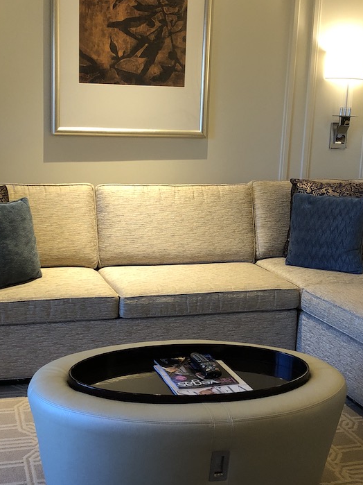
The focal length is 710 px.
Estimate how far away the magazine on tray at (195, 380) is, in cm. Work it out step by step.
Edges: (154, 361), (251, 390)
Actual size across the line of sight ≈ 33.3 cm
Apparent size = √((251 − 154)² + (390 − 361)²) = 101 px
Distance = focal length × actual size / apparent size = 710 × 33.3 / 101 = 234.1 cm
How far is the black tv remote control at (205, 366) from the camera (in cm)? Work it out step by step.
Edges: (190, 366), (219, 366)
Actual size across the line of sight ≈ 9.8 cm
Apparent size = 219 − 190 = 29 px
Distance = focal length × actual size / apparent size = 710 × 9.8 / 29 = 239.9 cm
